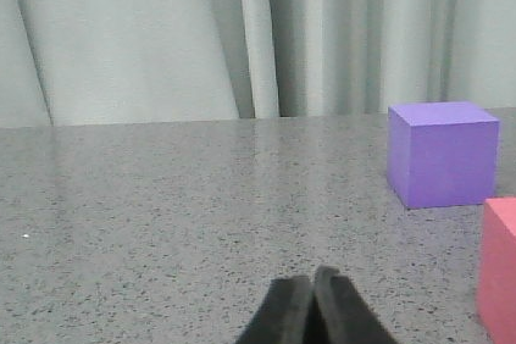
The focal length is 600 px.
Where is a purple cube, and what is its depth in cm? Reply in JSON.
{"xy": [443, 144], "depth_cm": 39.7}
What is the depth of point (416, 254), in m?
0.349
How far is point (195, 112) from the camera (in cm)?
65.3
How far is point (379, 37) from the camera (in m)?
0.659
